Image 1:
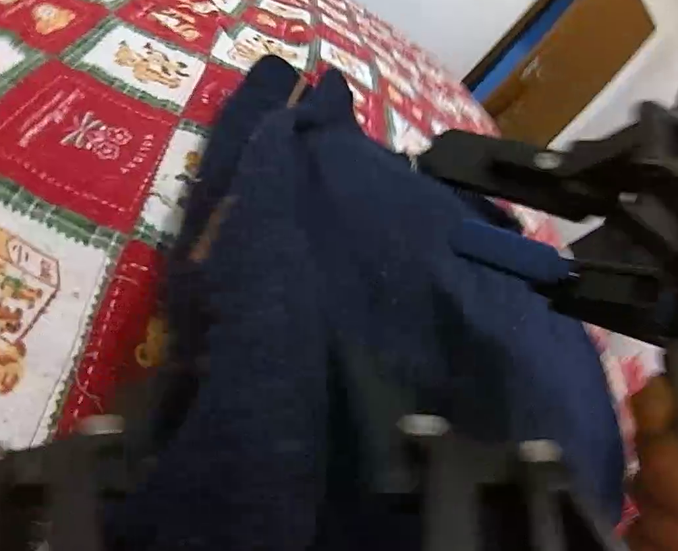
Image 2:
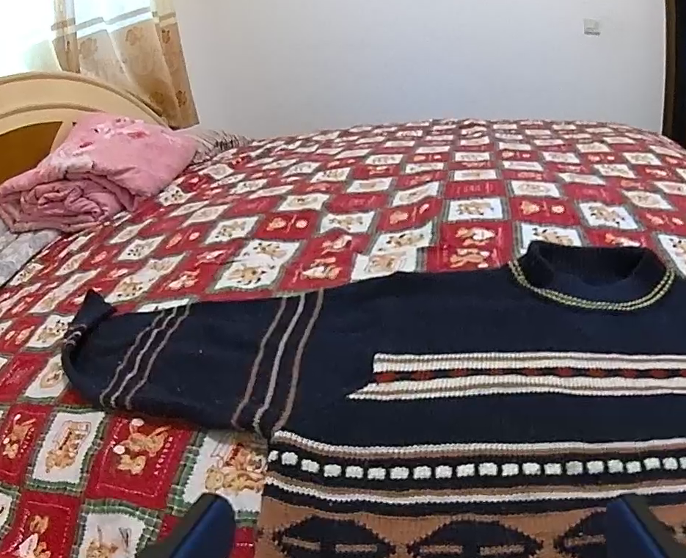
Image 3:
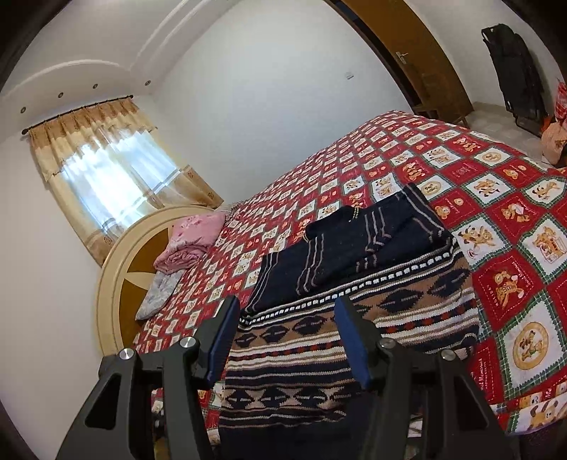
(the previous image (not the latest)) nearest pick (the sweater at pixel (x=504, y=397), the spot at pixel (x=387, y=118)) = sweater at pixel (x=504, y=397)
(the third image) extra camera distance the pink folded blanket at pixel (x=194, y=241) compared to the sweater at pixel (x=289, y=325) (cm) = 100.5
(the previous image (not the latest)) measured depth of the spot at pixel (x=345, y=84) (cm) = 213.1
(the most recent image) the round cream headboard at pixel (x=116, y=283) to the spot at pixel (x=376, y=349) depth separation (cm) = 110.2
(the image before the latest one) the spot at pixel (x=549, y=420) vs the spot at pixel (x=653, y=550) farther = spot at pixel (x=549, y=420)
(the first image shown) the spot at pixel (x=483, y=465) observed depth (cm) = 7.1
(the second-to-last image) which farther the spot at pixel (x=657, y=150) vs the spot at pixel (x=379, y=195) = spot at pixel (x=657, y=150)
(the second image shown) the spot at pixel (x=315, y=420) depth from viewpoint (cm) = 26.8
